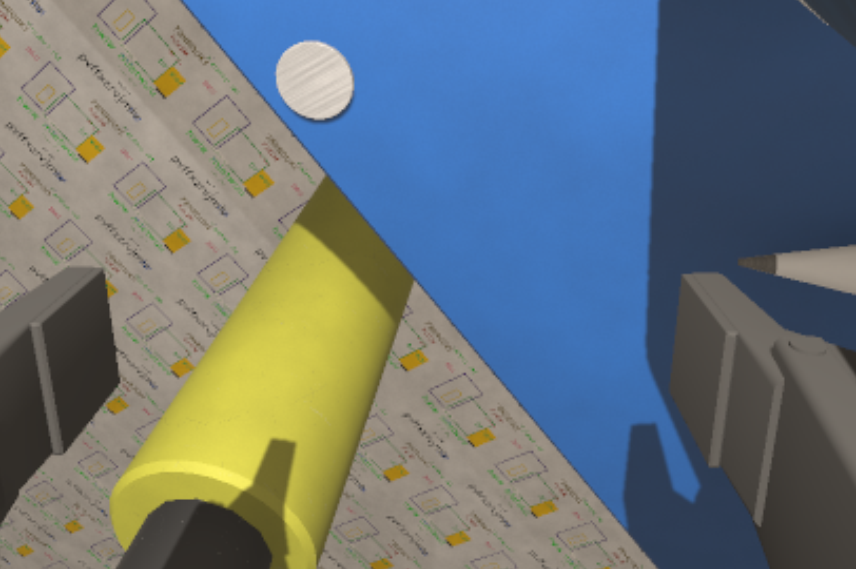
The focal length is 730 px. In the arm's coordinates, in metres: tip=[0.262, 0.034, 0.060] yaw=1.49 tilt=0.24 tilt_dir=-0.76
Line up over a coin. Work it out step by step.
Coin: pixel (315, 79)
Going straight down, the gripper lands at: (459, 133)
Error right in the image ≈ -0.042 m
Error up in the image ≈ 0.015 m
Image right, in the arm's axes = (cos(yaw), sin(yaw)) = (cos(1.49), sin(1.49)) = (0.081, 0.997)
Image up, in the arm's axes = (-sin(yaw), cos(yaw)) = (-0.997, 0.081)
Move = error right * image right + error up * image up = -0.042 * (0.081, 0.997) + 0.015 * (-0.997, 0.081) = (-0.018, -0.041) m
Target = tip + move = (0.262, 0.034) + (-0.018, -0.041) = (0.244, -0.007) m
Distance to move = sqrt((-0.018)^2 + (-0.041)^2) = 0.045 m
Lined up already (within 0.02 m)? 0.045 >= 0.02, so no
